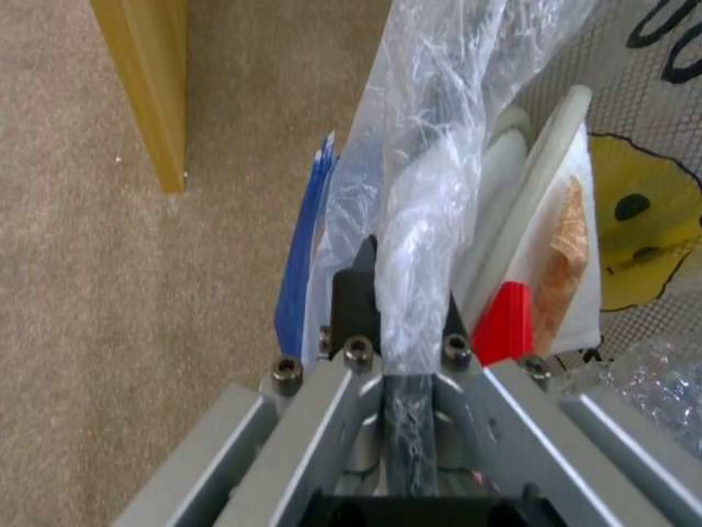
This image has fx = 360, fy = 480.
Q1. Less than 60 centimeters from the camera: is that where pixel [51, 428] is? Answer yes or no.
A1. Yes.

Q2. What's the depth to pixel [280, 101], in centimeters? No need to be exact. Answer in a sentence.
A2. The estimated depth of pixel [280, 101] from the camera is 55 centimeters.

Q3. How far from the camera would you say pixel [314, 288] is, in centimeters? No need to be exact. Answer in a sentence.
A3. Relative to the camera, pixel [314, 288] sits at a depth of 15 centimeters.

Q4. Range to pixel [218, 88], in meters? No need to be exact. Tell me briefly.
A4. Pixel [218, 88] has a depth from the camera of 0.54 meters.

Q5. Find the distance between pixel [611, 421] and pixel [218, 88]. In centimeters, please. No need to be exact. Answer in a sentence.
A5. A straight line from pixel [611, 421] to pixel [218, 88] would be 57 centimeters long.

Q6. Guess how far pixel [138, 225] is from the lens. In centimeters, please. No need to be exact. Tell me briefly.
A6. The distance between the lens and pixel [138, 225] is 45 centimeters.

